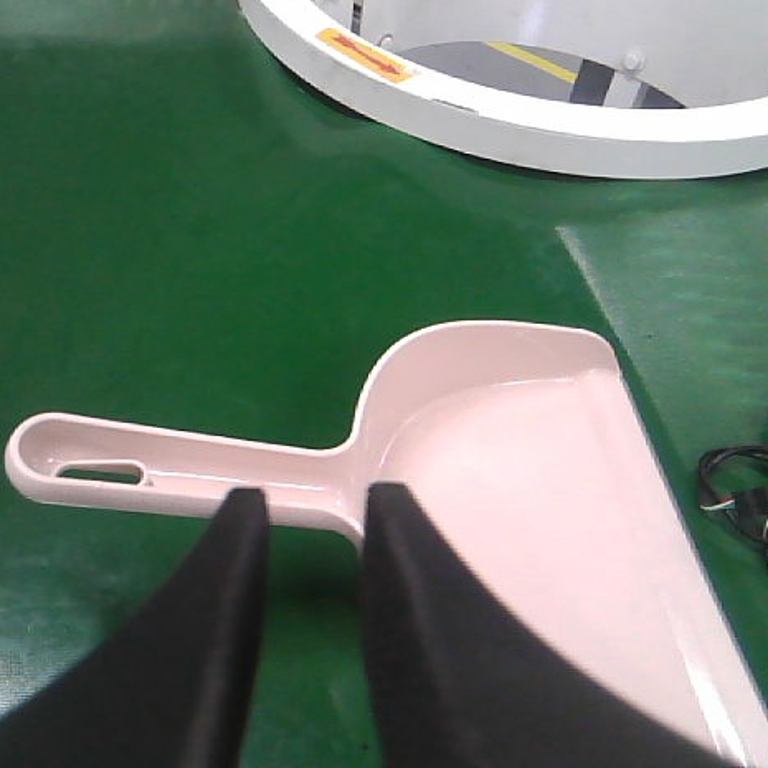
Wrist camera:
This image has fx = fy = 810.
fingertips → the dustpan seen at [524, 455]:
0.295 m
